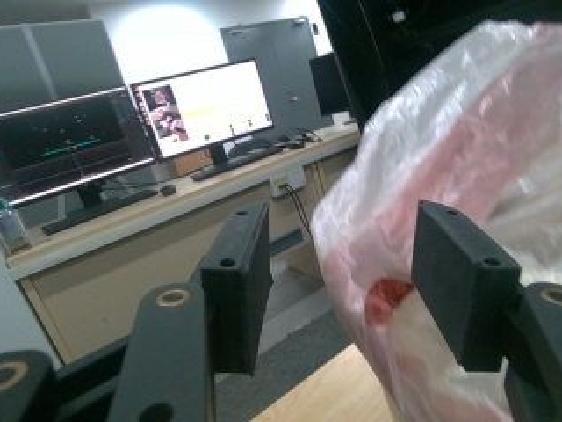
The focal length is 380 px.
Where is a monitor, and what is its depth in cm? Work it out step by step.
Position in the image: (204, 109)
Edge pixels: (147, 129), (267, 103)
Size in pixels = sqrt((267 - 147)^2 + (129 - 103)^2) = 123 px
Actual size: about 59.0 cm
Depth = focal length * actual size / size in pixels = 380 * 59.0 / 123 = 182.3 cm
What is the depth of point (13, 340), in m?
1.151
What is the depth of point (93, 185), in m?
1.644
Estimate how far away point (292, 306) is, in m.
1.868
